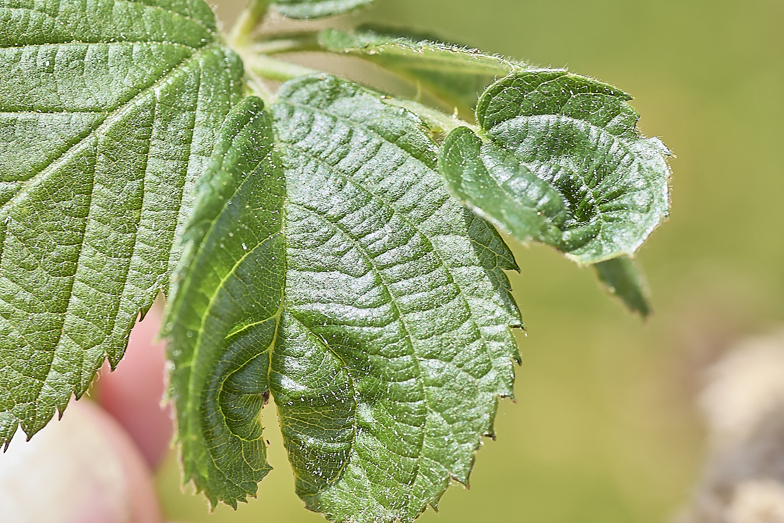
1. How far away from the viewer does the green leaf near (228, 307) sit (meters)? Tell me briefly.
The green leaf near (228, 307) sits about 0.101 m away.
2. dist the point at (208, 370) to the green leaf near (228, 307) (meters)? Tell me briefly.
approx 0.007 m
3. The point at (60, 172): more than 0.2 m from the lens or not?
no
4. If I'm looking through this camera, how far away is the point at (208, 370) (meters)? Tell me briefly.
The camera is 0.099 m from the point at (208, 370).
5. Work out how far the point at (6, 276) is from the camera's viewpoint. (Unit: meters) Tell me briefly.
0.106 m, roughly.
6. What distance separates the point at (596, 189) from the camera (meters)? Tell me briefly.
Roughly 0.103 m from the viewpoint.
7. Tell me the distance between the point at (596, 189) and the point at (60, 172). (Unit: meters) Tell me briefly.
About 0.057 m, straight-line.
